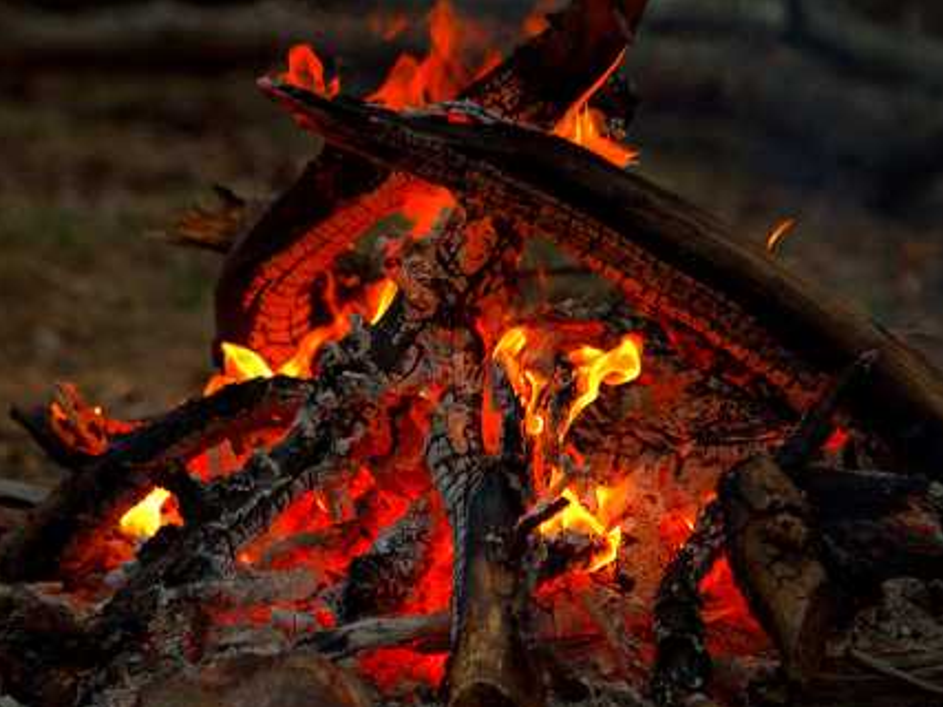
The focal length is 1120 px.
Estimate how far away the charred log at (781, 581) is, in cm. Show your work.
Edges: (748, 458), (808, 679)
Real size ~ 39.5 cm
Size in pixels = sqrt((808 - 748)**2 + (679 - 458)**2) = 229 px
Depth = focal length * real size / size in pixels = 1120 * 39.5 / 229 = 193.2 cm
